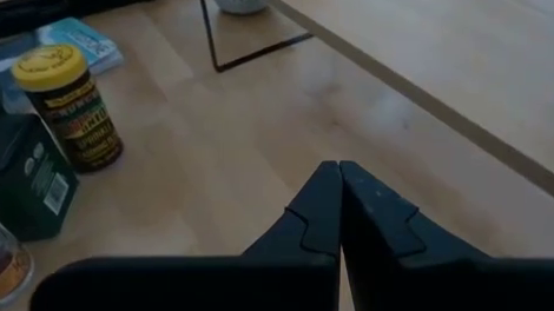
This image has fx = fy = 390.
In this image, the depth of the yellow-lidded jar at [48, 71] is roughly 10.9 inches.
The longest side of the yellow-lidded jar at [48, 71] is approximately 4.5 inches.
